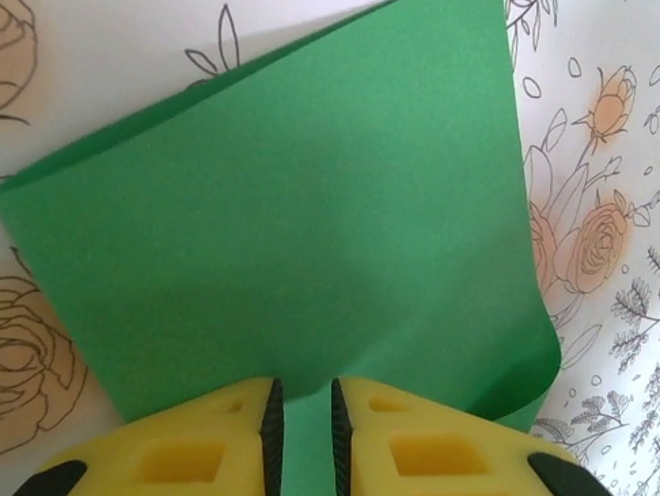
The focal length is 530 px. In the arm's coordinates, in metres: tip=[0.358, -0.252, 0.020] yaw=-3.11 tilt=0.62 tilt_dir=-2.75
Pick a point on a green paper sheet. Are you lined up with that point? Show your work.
Green paper sheet: at (294, 219)
Where the gripper would land if lowered straight down: (299, 392)
Offset right in the image ~ -0.001 m
Offset up in the image ~ 0.033 m
Image right, in the arm's axes = (cos(yaw), sin(yaw)) = (cos(-3.11), sin(-3.11)) = (-1.000, -0.032)
Image up, in the arm's axes = (-sin(yaw), cos(yaw)) = (0.032, -1.000)
Move = offset right * image right + offset up * image up = -0.001 * (-1.000, -0.032) + 0.033 * (0.032, -1.000) = (0.002, -0.033) m
Target = tip + move = (0.358, -0.252) + (0.002, -0.033) = (0.360, -0.285) m
Length of the move = sqrt(0.002**2 + (-0.033)**2) = 0.033 m
Lined up (within 0.02 m)? 0.033 >= 0.02, so no
